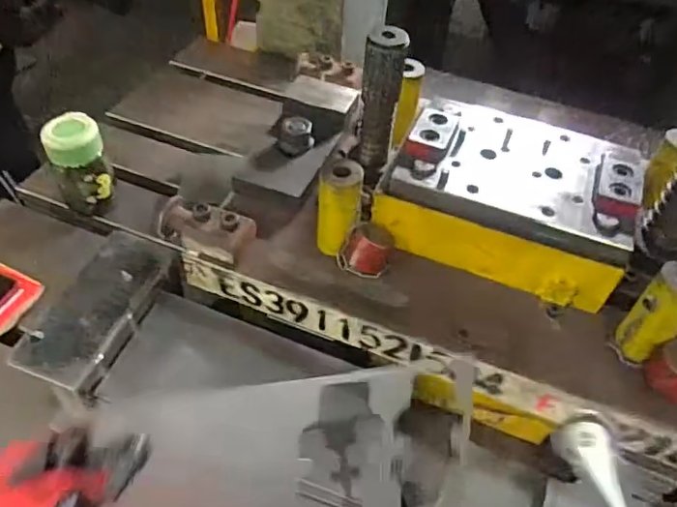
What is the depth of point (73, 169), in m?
0.70
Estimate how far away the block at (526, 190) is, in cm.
58.0
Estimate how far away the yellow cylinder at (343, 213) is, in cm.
54.9
